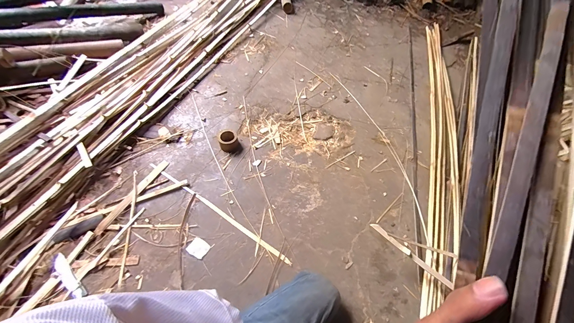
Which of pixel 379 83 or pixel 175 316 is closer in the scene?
pixel 175 316

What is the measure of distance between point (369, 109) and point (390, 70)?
368 mm

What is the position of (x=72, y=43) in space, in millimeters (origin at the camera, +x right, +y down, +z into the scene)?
(-1071, -588, 1224)

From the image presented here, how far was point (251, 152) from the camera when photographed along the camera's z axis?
1.084m

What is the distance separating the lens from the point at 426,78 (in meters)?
1.390

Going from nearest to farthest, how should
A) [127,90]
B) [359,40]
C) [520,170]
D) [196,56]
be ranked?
[520,170]
[127,90]
[196,56]
[359,40]

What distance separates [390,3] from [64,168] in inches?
88.00

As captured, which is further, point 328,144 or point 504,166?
point 328,144

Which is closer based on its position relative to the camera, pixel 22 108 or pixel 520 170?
pixel 520 170

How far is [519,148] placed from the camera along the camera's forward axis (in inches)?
7.71

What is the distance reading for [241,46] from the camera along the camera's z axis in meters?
1.457

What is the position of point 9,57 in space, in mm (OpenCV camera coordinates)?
(-1206, -454, 1066)

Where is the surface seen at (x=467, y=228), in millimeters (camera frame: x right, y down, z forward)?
(147, 55, 200)

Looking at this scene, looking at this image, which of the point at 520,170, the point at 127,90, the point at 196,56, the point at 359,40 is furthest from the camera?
the point at 359,40

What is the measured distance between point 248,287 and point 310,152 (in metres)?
0.592

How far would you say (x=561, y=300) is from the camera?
161 mm

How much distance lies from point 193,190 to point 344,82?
94.0cm

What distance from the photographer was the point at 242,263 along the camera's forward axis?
838 millimetres

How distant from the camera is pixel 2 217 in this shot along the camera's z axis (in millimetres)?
800

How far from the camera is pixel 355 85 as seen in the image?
1.318 m

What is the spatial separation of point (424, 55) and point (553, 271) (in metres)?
1.662

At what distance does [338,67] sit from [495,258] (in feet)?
4.486

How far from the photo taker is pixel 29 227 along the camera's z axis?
2.681ft
